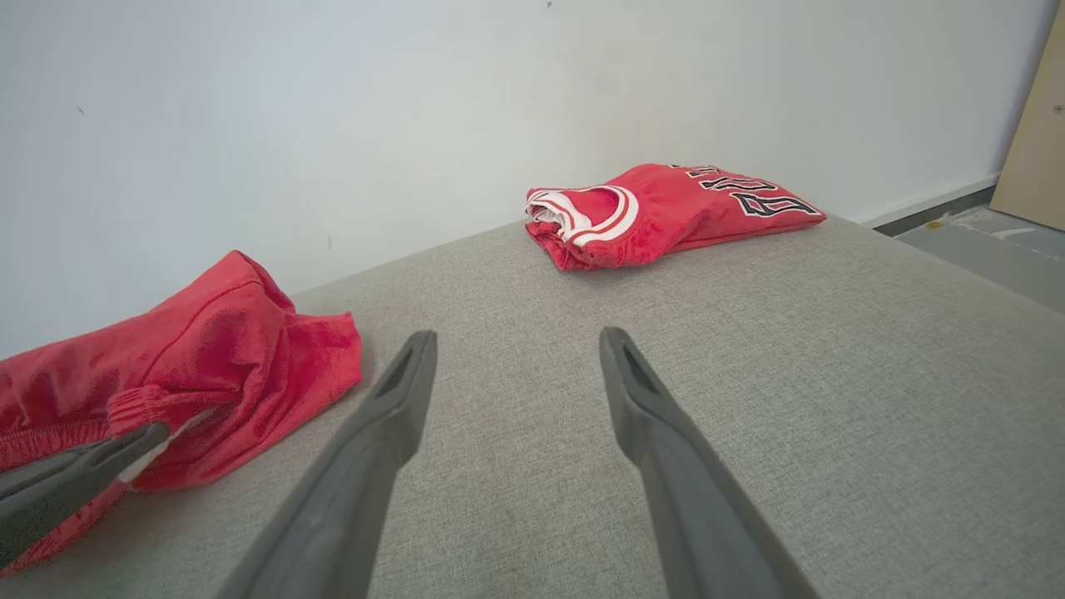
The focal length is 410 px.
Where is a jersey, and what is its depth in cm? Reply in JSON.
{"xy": [666, 208], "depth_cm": 30.7}
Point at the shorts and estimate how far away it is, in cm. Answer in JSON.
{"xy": [208, 367], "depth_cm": 21.2}
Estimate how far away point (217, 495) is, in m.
0.212
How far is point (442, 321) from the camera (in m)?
0.296
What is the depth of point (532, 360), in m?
0.243
